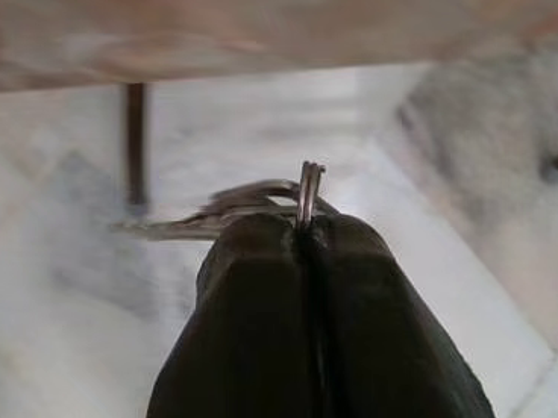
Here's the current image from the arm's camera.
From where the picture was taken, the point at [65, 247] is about 64 cm away.
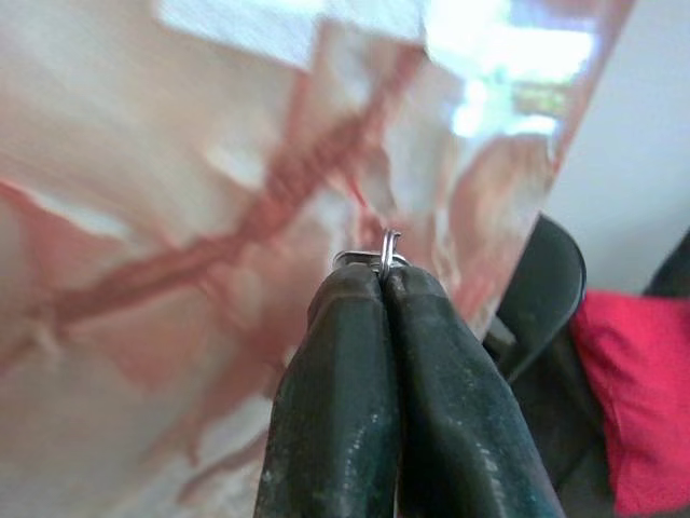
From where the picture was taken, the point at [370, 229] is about 15 cm away.
